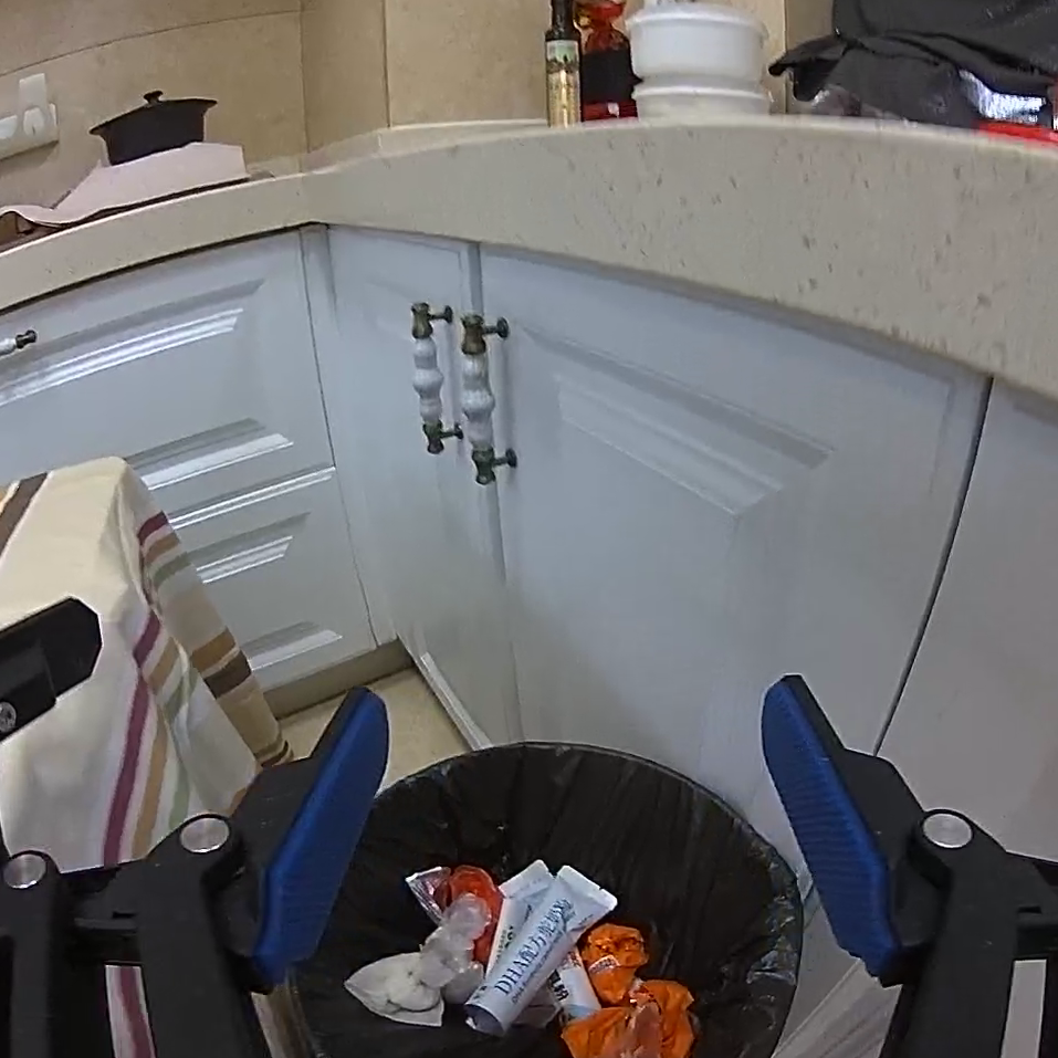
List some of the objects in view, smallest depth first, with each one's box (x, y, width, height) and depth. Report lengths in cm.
- white tube: [549, 944, 54, 76], 33.5 cm
- orange wrapper: [578, 923, 70, 83], 35.5 cm
- white tube: [465, 866, 152, 169], 35.6 cm
- orange wrapper: [440, 866, 63, 98], 40.4 cm
- white lidded container: [626, 2, 141, 86], 64.6 cm
- black cooking pot: [91, 91, 125, 74], 70.0 cm
- white lidded container: [633, 83, 138, 38], 71.2 cm

